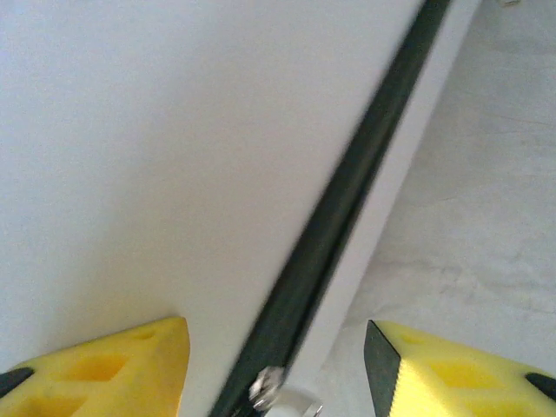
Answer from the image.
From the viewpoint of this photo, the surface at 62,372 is 6.4 centimeters away.
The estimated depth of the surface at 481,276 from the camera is 19.6 centimeters.
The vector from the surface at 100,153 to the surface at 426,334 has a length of 8.4 centimeters.
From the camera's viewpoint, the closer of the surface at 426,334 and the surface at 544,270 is the surface at 426,334.
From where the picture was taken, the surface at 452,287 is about 20.3 centimeters away.
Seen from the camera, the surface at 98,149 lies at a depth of 7.1 centimeters.
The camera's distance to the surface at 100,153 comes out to 7.1 centimeters.
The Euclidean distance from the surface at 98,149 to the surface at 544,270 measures 21.8 centimeters.
